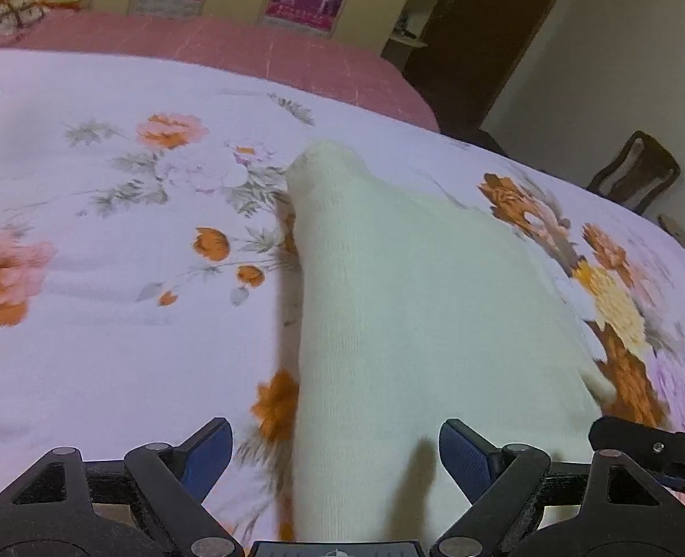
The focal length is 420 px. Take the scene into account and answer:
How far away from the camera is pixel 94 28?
48.83 inches

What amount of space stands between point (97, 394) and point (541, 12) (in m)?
3.602

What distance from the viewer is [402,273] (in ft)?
0.650

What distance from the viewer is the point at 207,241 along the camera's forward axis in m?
0.217

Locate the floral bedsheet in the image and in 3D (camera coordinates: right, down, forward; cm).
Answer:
(55, 284), at (-13.0, -0.1, 16.1)

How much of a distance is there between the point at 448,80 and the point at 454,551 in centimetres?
337.0

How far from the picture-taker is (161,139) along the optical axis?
0.274m

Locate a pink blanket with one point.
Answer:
[202, 47]

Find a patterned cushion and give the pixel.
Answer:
(4,13)

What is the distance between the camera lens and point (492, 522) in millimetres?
65

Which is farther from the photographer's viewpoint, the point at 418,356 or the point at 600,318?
the point at 600,318

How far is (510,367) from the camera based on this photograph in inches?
7.70

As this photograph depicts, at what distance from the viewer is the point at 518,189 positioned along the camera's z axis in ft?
1.497

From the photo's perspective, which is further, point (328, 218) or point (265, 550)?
point (328, 218)

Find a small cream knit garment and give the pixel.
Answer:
[411,296]

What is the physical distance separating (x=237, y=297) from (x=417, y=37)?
3.034 metres

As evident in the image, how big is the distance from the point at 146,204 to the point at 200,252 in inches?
1.90

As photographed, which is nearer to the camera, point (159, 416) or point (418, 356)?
point (159, 416)

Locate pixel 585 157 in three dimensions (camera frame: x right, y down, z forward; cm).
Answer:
(159.1, -84.0, 239.8)

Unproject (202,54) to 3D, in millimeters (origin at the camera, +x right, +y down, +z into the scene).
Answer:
(-423, -700, 1130)

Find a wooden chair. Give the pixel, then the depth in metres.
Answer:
(631, 171), 1.959 metres

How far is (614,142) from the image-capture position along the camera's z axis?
7.117 feet
